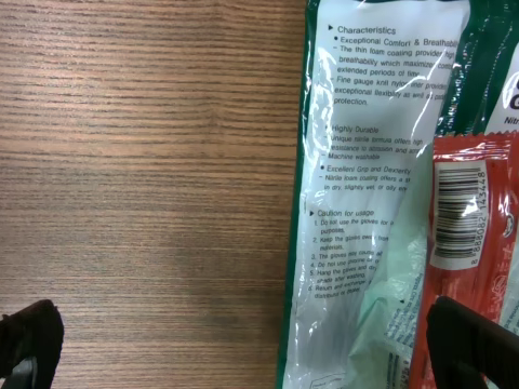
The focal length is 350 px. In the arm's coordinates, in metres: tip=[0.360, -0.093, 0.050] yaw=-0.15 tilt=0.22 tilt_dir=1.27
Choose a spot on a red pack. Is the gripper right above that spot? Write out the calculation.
Red pack: pixel (478, 187)
Spot straight below the gripper: (239, 239)
Offset right in the picture ≈ 0.066 m
Offset up in the picture ≈ 0.035 m
Picture right, in the arm's axes = (cos(yaw), sin(yaw)) = (cos(-0.15), sin(-0.15)) = (0.989, -0.149)
Picture up, in the arm's axes = (-sin(yaw), cos(yaw)) = (0.149, 0.989)
Move = offset right × picture right + offset up × picture up = 0.066 × (0.989, -0.149) + 0.035 × (0.149, 0.989) = (0.070, 0.025) m
Goal = tip + move = (0.360, -0.093) + (0.070, 0.025) = (0.430, -0.068) m
Distance to move = √(0.070² + 0.025²) = 0.074 m
Lined up (within 0.02 m)? 0.074 ≥ 0.02, so no
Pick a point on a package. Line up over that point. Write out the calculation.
Package: pixel (380, 53)
Spot straight below the gripper: (239, 239)
Offset right in the picture ≈ 0.049 m
Offset up in the picture ≈ 0.076 m
Picture right, in the arm's axes = (cos(yaw), sin(yaw)) = (cos(-0.15), sin(-0.15)) = (0.989, -0.149)
Picture up, in the arm's axes = (-sin(yaw), cos(yaw)) = (0.149, 0.989)
Move = offset right × picture right + offset up × picture up = 0.049 × (0.989, -0.149) + 0.076 × (0.149, 0.989) = (0.060, 0.068) m
Goal = tip + move = (0.360, -0.093) + (0.060, 0.068) = (0.420, -0.025) m
Distance to move = √(0.060² + 0.068²) = 0.091 m
Lined up before the move (within 0.02 m)? 0.091 ≥ 0.02, so no
